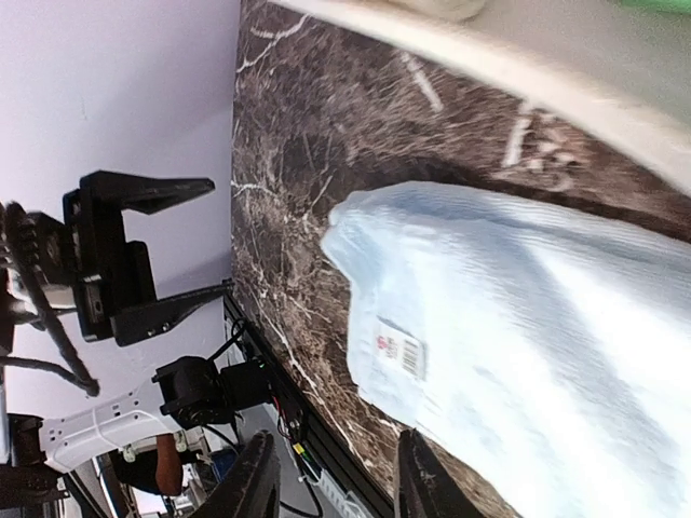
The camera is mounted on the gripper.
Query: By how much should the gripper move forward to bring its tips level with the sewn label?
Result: 12.3 centimeters.
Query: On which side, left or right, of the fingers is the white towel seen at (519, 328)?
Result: Right.
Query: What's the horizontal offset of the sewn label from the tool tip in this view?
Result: 3.8 centimeters right.
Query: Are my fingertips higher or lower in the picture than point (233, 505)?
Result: Higher.
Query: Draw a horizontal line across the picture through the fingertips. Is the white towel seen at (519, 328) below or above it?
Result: Above.
